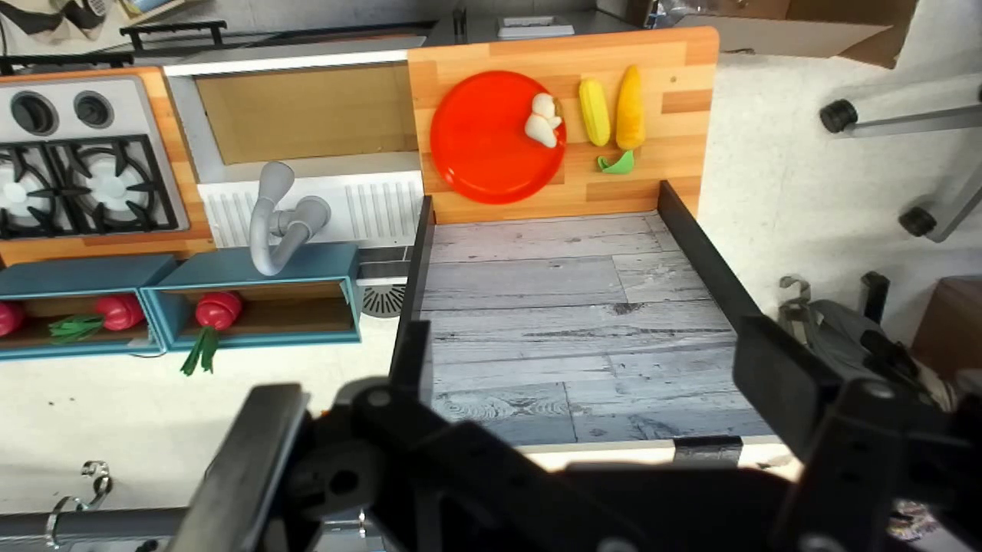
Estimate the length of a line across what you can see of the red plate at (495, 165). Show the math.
Actual size ≈ 17.2 cm
Opposite edges: (466, 79), (526, 197)
Size in the image = √((526 - 466)² + (197 - 79)²) = 132 px
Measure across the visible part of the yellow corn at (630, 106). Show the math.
Actual size ≈ 10.2 cm
Opposite edges: (630, 66), (630, 149)
Size in the image = 149 - 66 = 83 px
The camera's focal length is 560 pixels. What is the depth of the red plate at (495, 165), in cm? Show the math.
Distance = focal length × actual size / size in the image = 560 × 17.2 / 132 = 73.0 cm
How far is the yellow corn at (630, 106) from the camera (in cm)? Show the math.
Distance = focal length × actual size / size in the image = 560 × 10.2 / 83 = 68.8 cm
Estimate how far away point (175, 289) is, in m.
0.73
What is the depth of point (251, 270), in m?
0.73
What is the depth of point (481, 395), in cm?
49.2
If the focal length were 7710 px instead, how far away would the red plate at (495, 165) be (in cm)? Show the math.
Distance = focal length × actual size / size in the image = 7710 × 17.2 / 132 = 1004.6 cm
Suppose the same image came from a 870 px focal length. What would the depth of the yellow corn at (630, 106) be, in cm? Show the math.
Distance = focal length × actual size / size in the image = 870 × 10.2 / 83 = 106.9 cm
